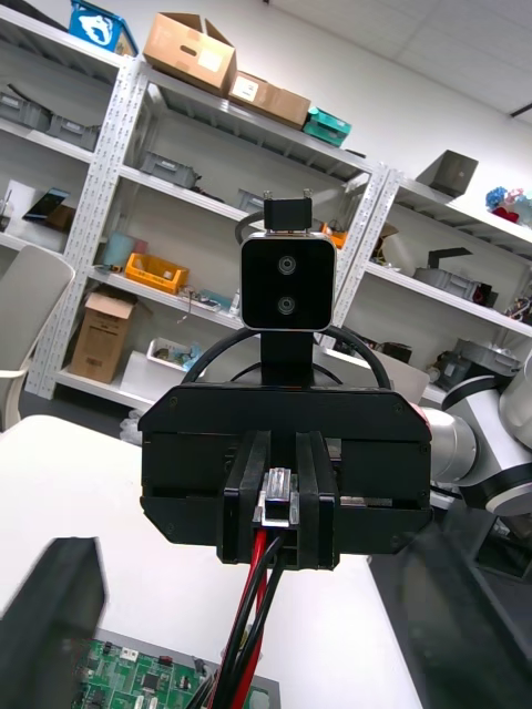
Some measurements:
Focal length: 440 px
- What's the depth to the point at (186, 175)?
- 226.5 centimeters from the camera.
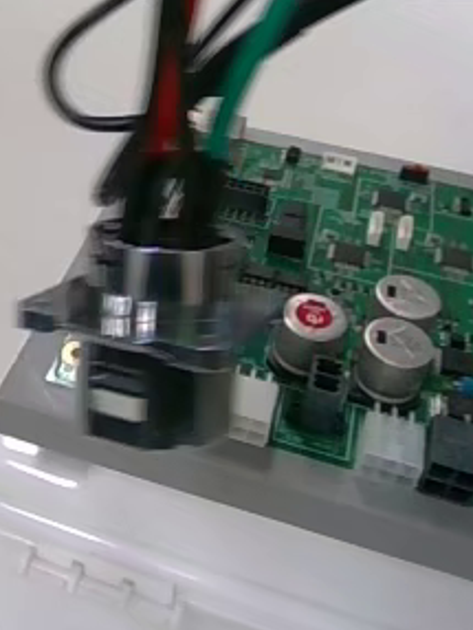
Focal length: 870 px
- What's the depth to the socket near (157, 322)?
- 15.0 centimeters from the camera.
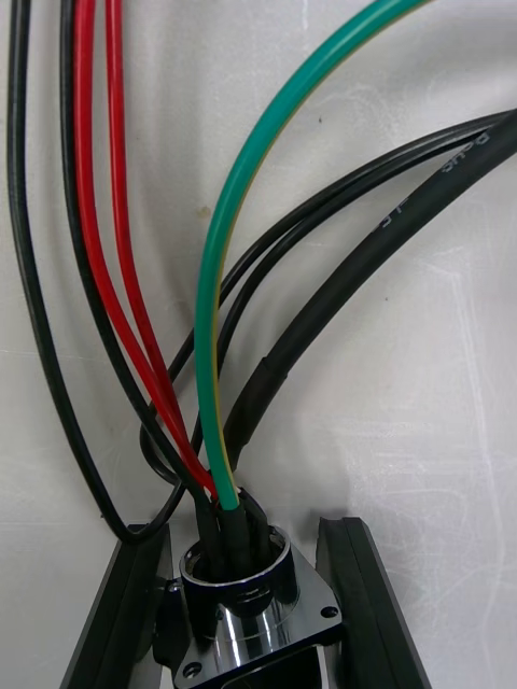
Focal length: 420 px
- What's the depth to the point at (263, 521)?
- 9.1 centimeters from the camera.
